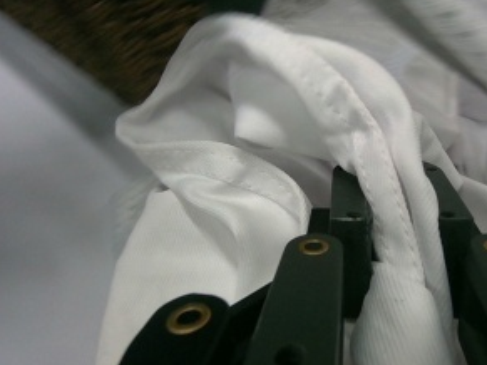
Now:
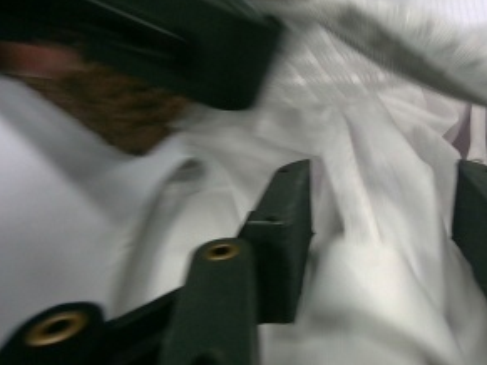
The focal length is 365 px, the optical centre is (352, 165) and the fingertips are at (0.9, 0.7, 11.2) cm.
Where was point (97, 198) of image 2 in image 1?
[112, 153]
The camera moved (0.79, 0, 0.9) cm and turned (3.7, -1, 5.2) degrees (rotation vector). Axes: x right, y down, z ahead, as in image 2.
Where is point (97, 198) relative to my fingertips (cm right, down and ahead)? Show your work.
Match in image 1: (112, 153)
Lens distortion: small
With the camera's turn undone = (112, 153) rotated by (-3.7, 1, -5.2) degrees = (122, 198)
Parallax in x = 122 − 97 = 25 px
Pixels from centre = 122 − 352 = -230 px
Depth = (focal length × move right − pixels from centre × move ahead) / parallax = (365 × 0.79 − (-230) × 0.9) / 25 = (288.35 − (-207)) / 25 = 495.35 / 25 = 19.8 cm
Right of the camera ≈ -14.0 cm
Down from the camera ≈ 1.8 cm
From the fingertips = (right, down, depth) − fingertips = (-14.0, 1.8, 19.8) − (0.9, 0.7, 11.2) = (-14.9, 1.1, 8.6) cm
Between the fingers? no
